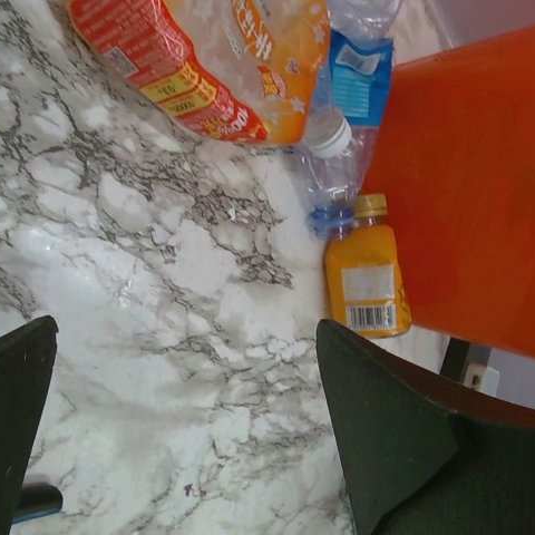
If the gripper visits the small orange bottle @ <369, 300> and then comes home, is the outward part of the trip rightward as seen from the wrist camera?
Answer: yes
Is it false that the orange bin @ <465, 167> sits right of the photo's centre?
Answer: no
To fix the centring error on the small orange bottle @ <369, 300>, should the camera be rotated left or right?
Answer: right
